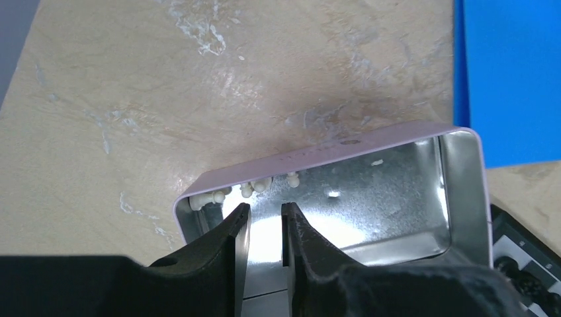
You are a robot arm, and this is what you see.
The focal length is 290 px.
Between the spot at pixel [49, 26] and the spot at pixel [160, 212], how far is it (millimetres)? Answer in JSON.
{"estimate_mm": 152}
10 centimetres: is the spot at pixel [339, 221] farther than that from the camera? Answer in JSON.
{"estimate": true}
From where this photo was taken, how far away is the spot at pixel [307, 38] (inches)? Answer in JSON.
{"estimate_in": 7.8}
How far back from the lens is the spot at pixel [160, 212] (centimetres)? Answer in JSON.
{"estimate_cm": 22.4}
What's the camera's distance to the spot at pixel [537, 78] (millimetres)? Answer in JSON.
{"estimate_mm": 192}
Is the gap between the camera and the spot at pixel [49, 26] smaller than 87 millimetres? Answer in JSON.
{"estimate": false}
